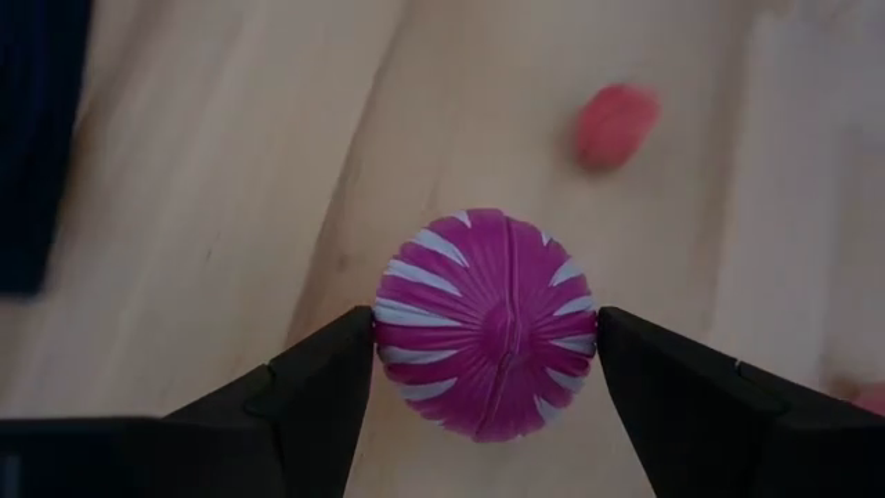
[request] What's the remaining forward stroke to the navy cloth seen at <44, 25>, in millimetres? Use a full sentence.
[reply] For the fingertips to be even with the navy cloth seen at <44, 25>, the arm must advance 51 millimetres.
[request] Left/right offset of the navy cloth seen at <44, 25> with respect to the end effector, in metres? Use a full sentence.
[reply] Measured left/right from the fingertips, the navy cloth seen at <44, 25> sits 0.130 metres left.
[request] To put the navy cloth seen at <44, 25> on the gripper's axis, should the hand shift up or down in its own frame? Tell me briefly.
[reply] You'd move up.
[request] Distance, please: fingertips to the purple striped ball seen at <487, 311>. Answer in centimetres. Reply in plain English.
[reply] Straight-line range from the fingertips to the purple striped ball seen at <487, 311>: 1.5 centimetres.
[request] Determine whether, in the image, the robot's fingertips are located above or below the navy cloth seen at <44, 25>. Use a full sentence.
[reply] In the image, the robot's fingertips are below the navy cloth seen at <44, 25>.
